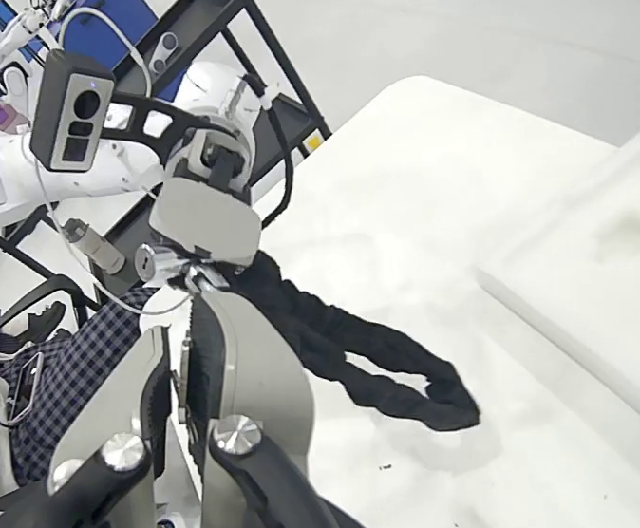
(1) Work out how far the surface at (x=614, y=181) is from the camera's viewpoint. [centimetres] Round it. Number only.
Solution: 50
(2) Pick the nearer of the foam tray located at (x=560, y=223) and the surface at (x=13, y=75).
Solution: foam tray located at (x=560, y=223)
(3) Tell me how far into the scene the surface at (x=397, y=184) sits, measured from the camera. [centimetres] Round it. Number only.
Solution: 68
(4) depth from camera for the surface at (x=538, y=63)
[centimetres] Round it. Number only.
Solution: 154
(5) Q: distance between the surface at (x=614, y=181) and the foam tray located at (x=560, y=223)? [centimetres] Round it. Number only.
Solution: 6
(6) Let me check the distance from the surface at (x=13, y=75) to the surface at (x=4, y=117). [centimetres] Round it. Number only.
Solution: 194
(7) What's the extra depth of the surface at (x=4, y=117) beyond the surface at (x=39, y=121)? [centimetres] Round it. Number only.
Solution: 76
